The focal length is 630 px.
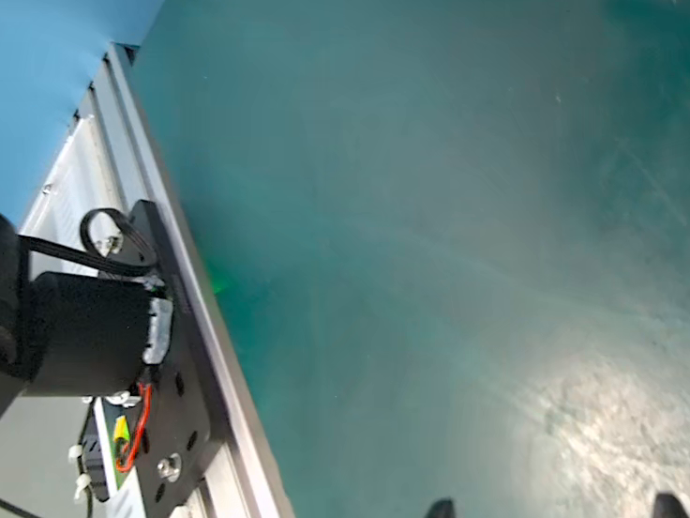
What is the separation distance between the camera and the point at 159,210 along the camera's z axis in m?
0.491

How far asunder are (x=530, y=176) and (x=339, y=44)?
0.169 metres

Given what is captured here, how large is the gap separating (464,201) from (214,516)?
0.204 m

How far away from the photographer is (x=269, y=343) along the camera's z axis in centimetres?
35.9

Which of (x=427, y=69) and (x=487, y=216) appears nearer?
(x=487, y=216)

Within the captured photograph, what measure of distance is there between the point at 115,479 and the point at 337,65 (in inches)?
10.55

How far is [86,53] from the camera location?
0.655 meters

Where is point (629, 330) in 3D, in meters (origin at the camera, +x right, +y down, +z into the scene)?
(0.094, 0.023, 0.195)

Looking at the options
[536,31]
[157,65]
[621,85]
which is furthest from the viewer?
[157,65]

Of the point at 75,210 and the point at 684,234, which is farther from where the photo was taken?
the point at 75,210

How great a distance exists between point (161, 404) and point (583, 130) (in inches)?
11.18

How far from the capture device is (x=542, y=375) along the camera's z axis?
0.721 feet

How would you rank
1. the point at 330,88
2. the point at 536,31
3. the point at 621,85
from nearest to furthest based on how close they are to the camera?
the point at 621,85
the point at 536,31
the point at 330,88

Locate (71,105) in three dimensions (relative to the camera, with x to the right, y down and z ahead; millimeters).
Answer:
(-240, -138, 683)

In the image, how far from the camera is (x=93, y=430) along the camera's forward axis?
1.575ft

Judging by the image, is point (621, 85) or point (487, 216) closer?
point (621, 85)

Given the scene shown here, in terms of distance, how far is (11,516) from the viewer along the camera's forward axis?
0.563 meters

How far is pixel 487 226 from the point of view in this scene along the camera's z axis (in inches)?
10.00

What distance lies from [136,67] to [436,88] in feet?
1.239

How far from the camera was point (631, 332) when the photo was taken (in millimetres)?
194

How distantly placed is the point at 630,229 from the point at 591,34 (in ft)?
0.260

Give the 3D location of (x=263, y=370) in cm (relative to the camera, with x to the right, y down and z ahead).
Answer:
(-3.6, 5.2, 35.8)

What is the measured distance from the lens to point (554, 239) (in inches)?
8.90
